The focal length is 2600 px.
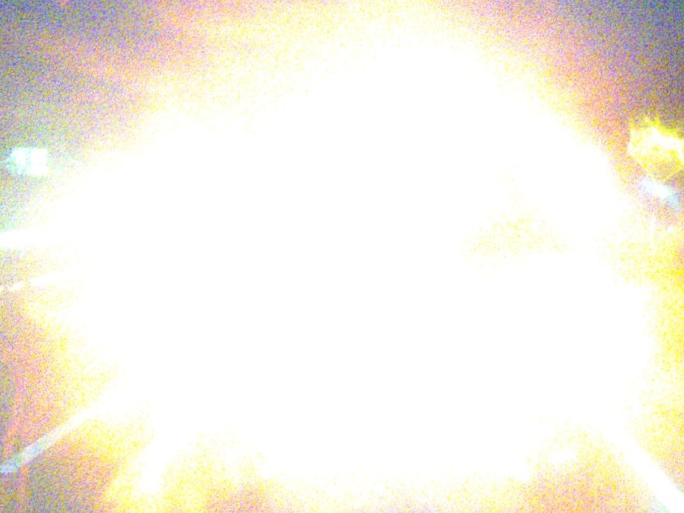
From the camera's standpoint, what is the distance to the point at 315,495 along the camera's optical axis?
36.7 feet

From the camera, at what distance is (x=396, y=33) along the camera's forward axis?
11139 mm

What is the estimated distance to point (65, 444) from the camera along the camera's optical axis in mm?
16087

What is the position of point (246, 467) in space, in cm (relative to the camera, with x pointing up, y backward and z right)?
(-90, -1120, -41)

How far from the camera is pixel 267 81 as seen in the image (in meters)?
11.1

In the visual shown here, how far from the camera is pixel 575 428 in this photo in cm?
1107

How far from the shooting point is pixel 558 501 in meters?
11.2

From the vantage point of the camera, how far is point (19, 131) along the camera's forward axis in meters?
44.6

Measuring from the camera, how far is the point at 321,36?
11160mm

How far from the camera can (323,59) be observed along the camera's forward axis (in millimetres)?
11061

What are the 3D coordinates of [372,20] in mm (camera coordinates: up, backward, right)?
(1003, -11122, 129)
